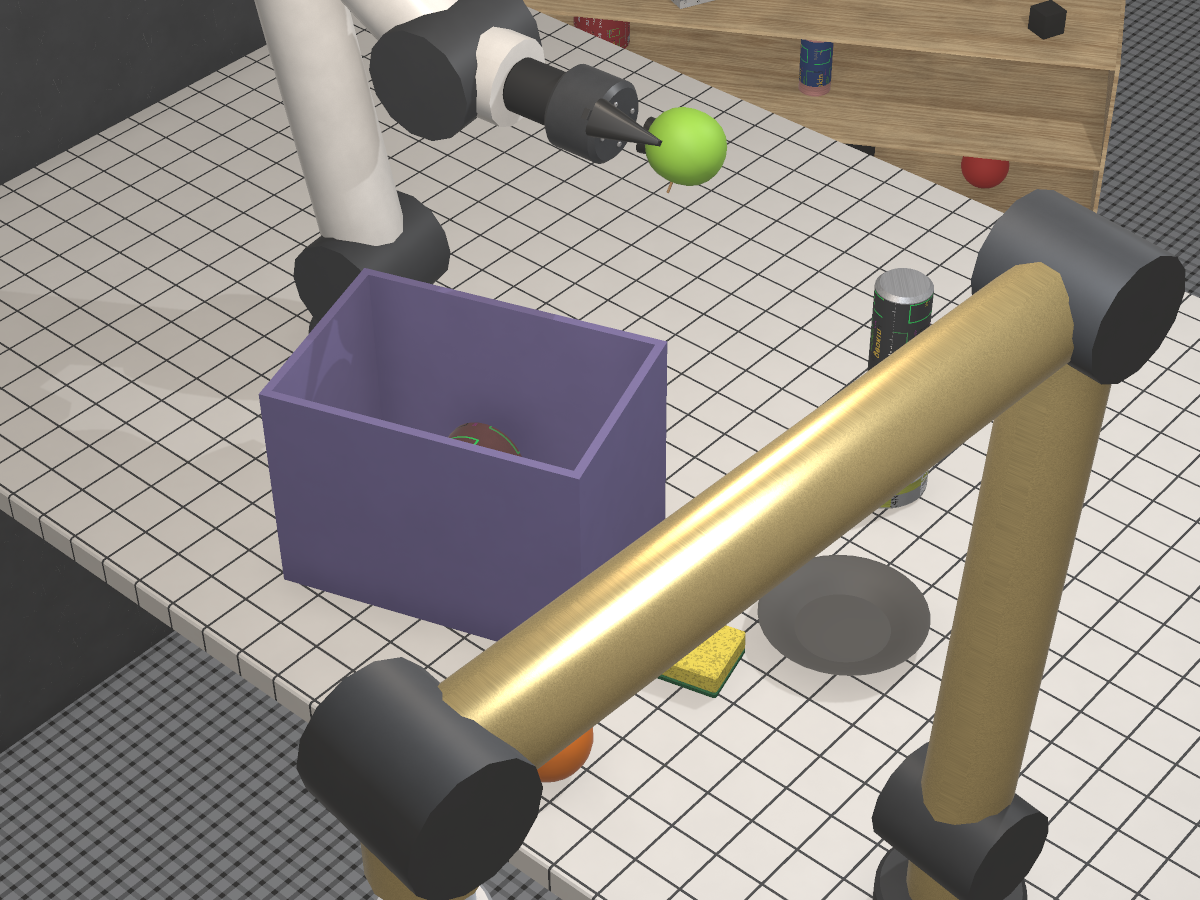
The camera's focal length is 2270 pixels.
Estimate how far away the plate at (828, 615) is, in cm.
201.8
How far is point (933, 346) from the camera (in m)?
1.36
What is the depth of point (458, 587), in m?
2.01
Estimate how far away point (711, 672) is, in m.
1.97
